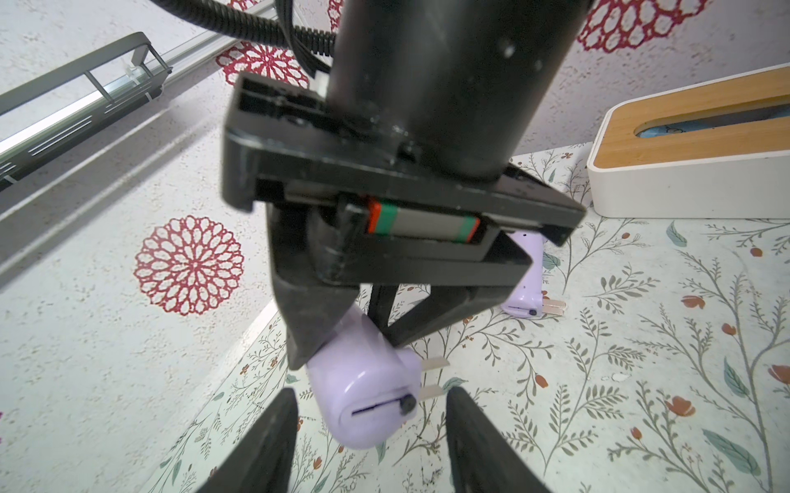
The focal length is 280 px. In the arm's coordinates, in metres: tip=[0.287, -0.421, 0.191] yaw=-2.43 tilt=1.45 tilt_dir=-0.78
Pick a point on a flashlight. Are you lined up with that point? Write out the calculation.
Flashlight: pixel (363, 370)
Where the gripper would land if lowered vertically: (376, 400)
Error right in the image ≈ 0.002 m
Error up in the image ≈ 0.004 m
Image right, in the arm's axes = (cos(yaw), sin(yaw)) = (cos(-2.43), sin(-2.43)) = (-0.757, -0.653)
Image up, in the arm's axes = (-sin(yaw), cos(yaw)) = (0.653, -0.757)
Move = error right × image right + error up × image up = 0.002 × (-0.757, -0.653) + 0.004 × (0.653, -0.757) = (0.001, -0.004) m
Target = tip + move = (0.287, -0.421) + (0.001, -0.004) = (0.288, -0.425) m
Distance to move = √(0.001² + (-0.004)²) = 0.004 m
Lined up (within 0.02 m)? 0.004 < 0.02, so yes
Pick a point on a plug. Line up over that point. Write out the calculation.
Plug: pixel (433, 391)
Where the gripper would land if lowered vertically: (376, 400)
Error right in the image ≈ -0.046 m (as if seen from straight overhead; perspective puts the point's pixel right of the landing spot)
Error up in the image ≈ 0.099 m
Image right, in the arm's axes = (cos(yaw), sin(yaw)) = (cos(-2.43), sin(-2.43)) = (-0.757, -0.653)
Image up, in the arm's axes = (-sin(yaw), cos(yaw)) = (0.653, -0.757)
Move = error right × image right + error up × image up = -0.046 × (-0.757, -0.653) + 0.099 × (0.653, -0.757) = (0.099, -0.045) m
Target = tip + move = (0.287, -0.421) + (0.099, -0.045) = (0.386, -0.466) m
Distance to move = √(0.099² + (-0.045)²) = 0.109 m
Lined up to begin with (within 0.02 m)? 0.109 ≥ 0.02, so no
